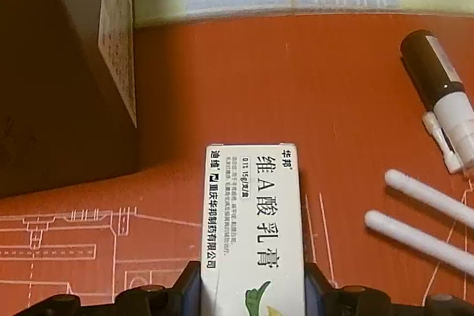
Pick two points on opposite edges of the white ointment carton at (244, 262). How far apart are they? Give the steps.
Physical size: about 3.7 cm
Edge pixels: (201, 264), (304, 261)
Apparent size = sqrt((304 - 201)^2 + (264 - 261)^2) = 103 px
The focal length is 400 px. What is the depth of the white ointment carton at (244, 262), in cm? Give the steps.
Distance from the camera = focal length * physical size / apparent size = 400 * 3.7 / 103 = 14.4 cm
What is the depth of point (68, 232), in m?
0.184
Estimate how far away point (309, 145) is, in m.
0.204
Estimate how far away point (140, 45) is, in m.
0.242
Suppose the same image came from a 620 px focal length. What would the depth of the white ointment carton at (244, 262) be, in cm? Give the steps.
Distance from the camera = focal length * physical size / apparent size = 620 * 3.7 / 103 = 22.3 cm
